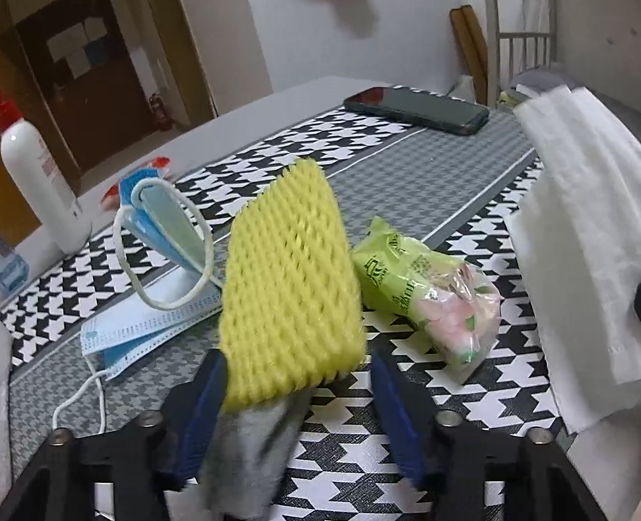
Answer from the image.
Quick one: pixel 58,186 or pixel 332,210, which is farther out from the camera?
It would be pixel 58,186.

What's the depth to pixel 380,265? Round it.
6 in or so.

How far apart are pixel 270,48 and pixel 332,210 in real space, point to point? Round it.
~51 in

